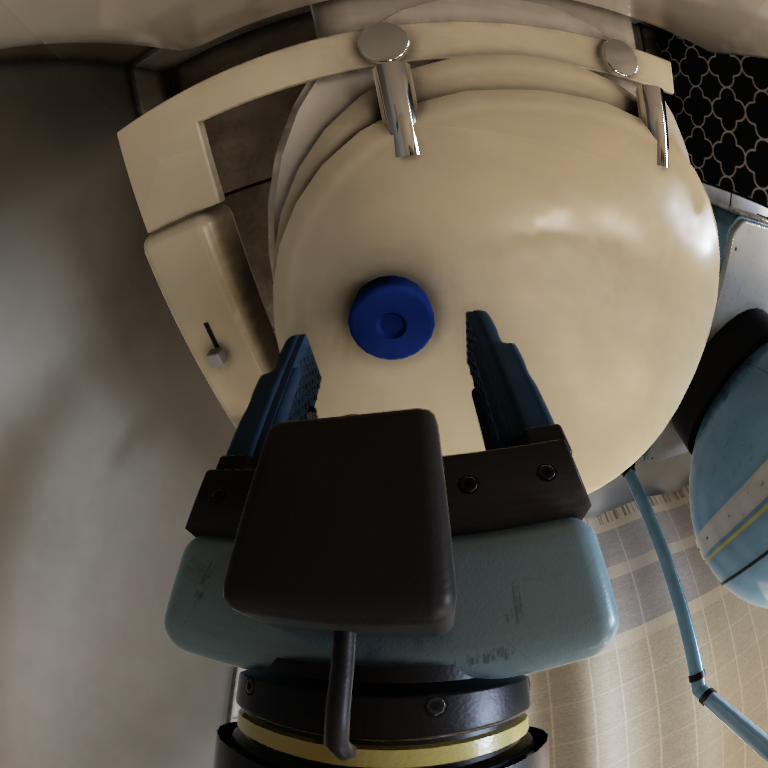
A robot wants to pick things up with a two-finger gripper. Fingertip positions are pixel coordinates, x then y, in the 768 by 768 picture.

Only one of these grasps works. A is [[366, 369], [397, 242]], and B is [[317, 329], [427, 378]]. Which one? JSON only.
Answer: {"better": "A", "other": "slips"}

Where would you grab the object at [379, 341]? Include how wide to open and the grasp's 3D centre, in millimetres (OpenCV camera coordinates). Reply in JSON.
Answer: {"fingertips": [[330, 313], [452, 315]], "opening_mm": 67, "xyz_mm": [4, -38, 178]}

